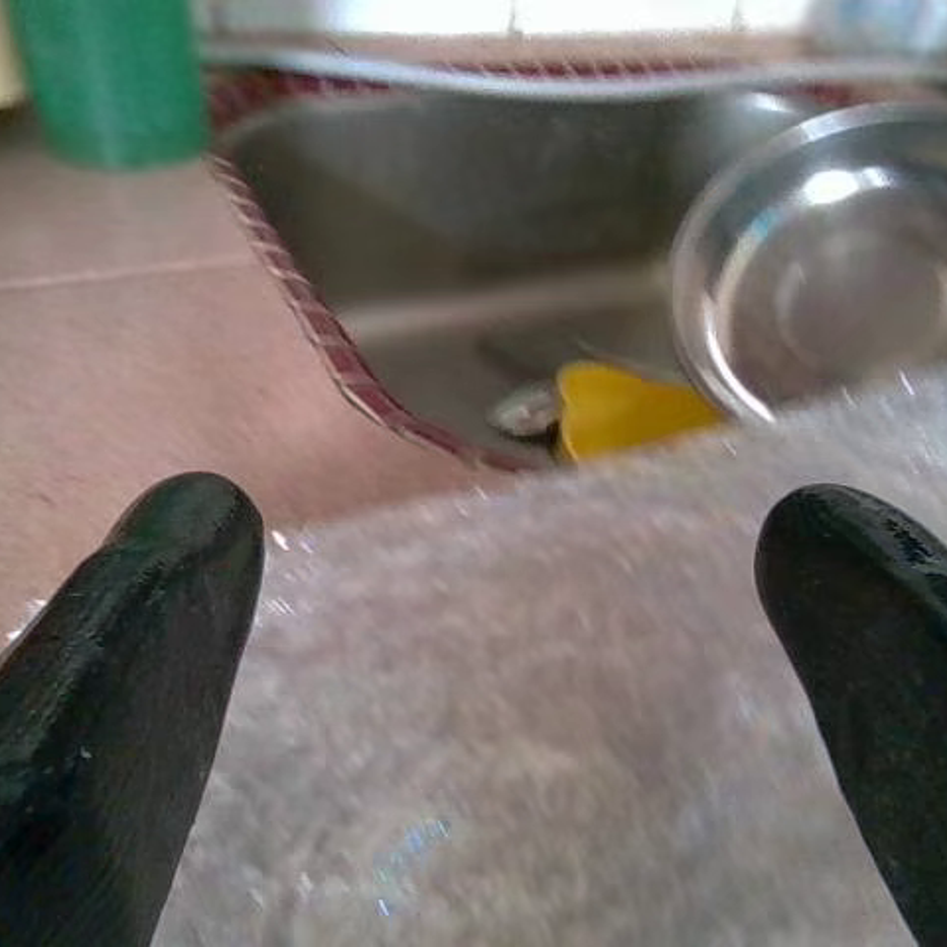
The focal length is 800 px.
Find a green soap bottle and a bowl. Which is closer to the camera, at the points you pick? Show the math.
Green soap bottle: at (111, 64), depth ≈ 26.3 cm
Bowl: at (831, 261), depth ≈ 29.8 cm
Comparison: 26.3 < 29.8
Answer: green soap bottle
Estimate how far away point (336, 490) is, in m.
0.18
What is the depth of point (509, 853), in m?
0.11
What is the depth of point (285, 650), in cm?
12.7
